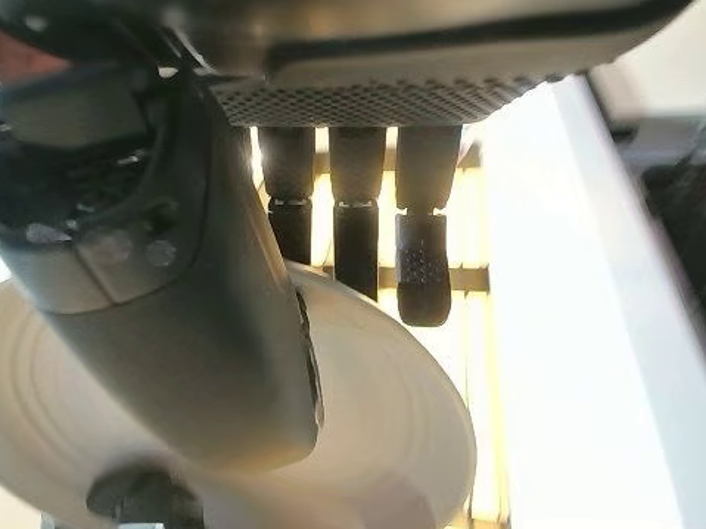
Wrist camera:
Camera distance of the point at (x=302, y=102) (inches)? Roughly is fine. 3 inches
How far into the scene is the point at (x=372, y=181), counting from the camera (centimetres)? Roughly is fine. 14 centimetres
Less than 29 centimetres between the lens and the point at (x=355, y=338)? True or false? True
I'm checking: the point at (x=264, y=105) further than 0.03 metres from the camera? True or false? True
